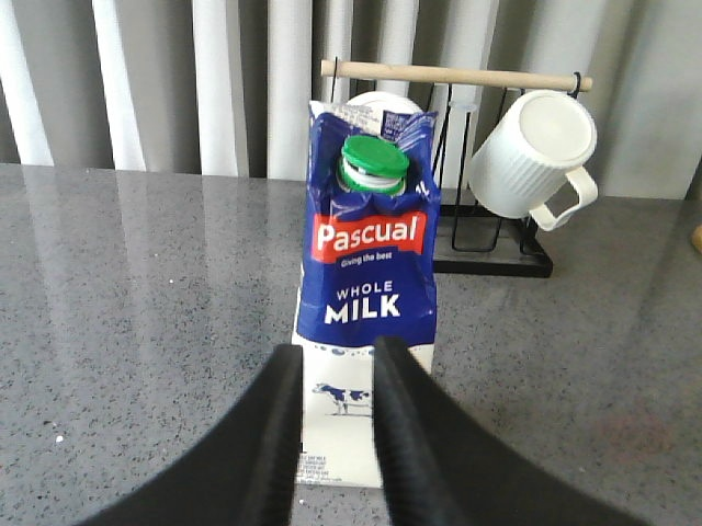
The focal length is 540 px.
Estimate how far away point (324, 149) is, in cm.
23.4
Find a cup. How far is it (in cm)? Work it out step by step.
Location: (542, 141)
Endpoints: (506, 216), (585, 109)
Size in pixels = √((585 - 506)² + (216 - 109)²) = 133 px
Physical size ≈ 11.4 cm
Distance = focal length × physical size / size in pixels = 540 × 11.4 / 133 = 46.3 cm
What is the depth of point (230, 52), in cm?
60.8
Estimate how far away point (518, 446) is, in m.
0.339
